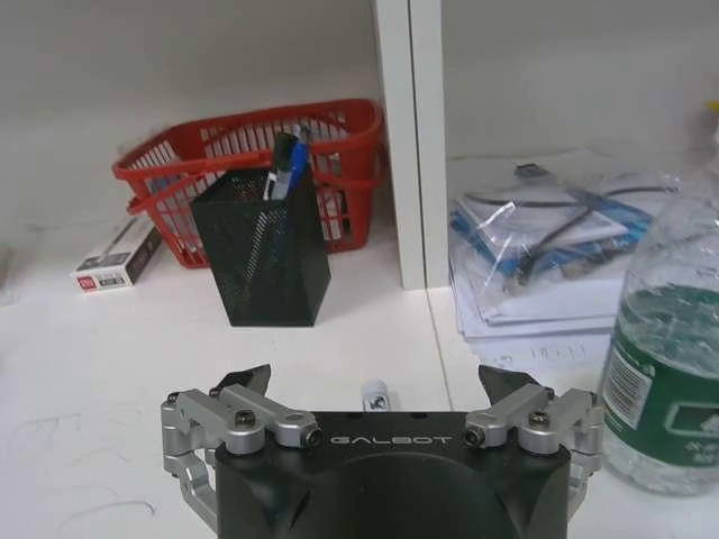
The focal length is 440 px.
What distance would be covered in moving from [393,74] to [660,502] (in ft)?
0.898

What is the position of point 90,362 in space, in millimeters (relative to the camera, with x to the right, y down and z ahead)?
(-211, 72, 349)

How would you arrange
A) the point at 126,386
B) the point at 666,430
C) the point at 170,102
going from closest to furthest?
the point at 666,430 < the point at 126,386 < the point at 170,102

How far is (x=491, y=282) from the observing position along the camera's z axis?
1.106 feet

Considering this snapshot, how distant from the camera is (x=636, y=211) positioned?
382mm

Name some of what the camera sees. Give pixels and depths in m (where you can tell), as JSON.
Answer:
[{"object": "black mesh cup", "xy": [265, 253]}, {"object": "red basket", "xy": [225, 158], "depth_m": 0.364}, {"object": "water bottle", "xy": [663, 371]}]

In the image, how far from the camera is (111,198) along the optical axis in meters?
0.590

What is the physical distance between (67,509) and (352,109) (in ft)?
1.462

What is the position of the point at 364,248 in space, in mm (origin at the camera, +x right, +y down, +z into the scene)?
(10, -24, 445)

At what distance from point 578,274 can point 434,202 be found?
0.123 m

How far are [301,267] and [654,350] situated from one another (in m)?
0.221

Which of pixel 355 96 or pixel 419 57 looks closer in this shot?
pixel 419 57

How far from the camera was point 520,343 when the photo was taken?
0.300m

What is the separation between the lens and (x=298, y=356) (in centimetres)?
32.2

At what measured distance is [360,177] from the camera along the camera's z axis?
391 mm

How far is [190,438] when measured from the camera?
16.1 centimetres

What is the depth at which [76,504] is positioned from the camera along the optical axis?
0.242 m

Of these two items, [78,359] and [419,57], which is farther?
[78,359]
